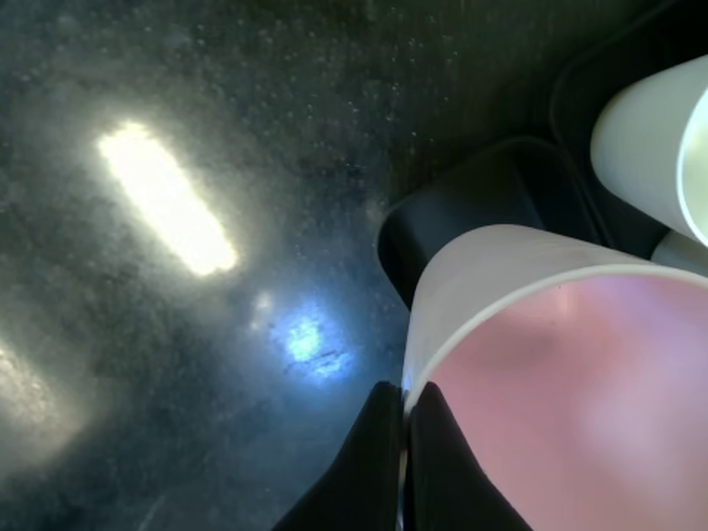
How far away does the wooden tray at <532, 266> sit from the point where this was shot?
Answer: I can't see the wooden tray here.
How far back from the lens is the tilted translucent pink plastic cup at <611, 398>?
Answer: The depth is 5.6 inches.
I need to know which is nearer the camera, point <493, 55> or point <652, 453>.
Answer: It looks like point <652, 453> is nearer.
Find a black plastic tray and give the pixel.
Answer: <466, 199>
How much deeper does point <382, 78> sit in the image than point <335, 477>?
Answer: Close to 6.2 inches.
